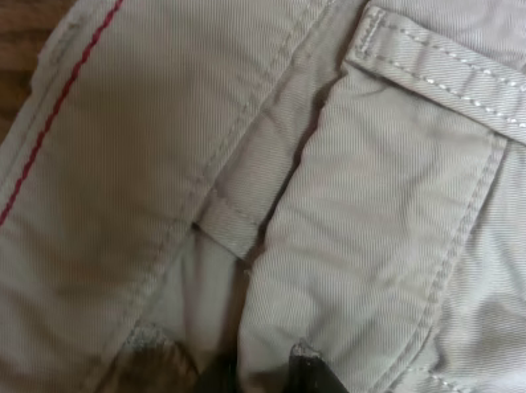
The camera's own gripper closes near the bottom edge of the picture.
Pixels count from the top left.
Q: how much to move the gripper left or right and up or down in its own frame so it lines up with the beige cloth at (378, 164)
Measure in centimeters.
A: 2.4 centimeters to the right and 4.3 centimeters up.
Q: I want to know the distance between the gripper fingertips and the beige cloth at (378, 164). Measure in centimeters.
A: 5.3 centimeters.
